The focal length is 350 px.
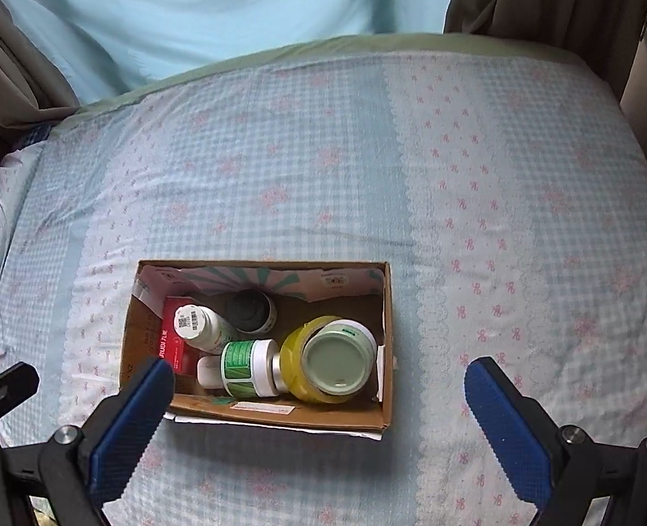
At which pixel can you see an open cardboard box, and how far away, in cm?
[389, 339], 31.3 cm

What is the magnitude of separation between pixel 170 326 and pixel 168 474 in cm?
21.4

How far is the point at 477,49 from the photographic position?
0.55 metres

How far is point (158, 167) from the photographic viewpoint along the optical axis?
0.58 metres

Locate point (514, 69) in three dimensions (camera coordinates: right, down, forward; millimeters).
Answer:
(372, -373, 512)

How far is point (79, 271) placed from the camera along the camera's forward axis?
0.53m

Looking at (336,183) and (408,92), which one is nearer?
(336,183)

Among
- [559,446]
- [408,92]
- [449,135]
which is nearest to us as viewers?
[559,446]

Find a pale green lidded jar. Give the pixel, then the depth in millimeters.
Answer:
(337, 362), 322 millimeters

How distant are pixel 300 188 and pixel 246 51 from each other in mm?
641

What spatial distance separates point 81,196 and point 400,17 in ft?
3.03

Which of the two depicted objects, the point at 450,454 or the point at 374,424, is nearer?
the point at 374,424

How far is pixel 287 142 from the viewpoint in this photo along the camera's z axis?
1.775ft

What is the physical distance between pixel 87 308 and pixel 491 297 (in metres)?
0.64

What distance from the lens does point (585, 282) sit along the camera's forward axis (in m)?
0.37

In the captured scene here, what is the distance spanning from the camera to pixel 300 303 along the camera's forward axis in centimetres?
43.5

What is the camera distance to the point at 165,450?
0.39m

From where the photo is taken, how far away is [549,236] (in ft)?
1.33

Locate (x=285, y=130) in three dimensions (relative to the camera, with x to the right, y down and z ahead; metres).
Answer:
(-0.063, -0.224, 0.551)
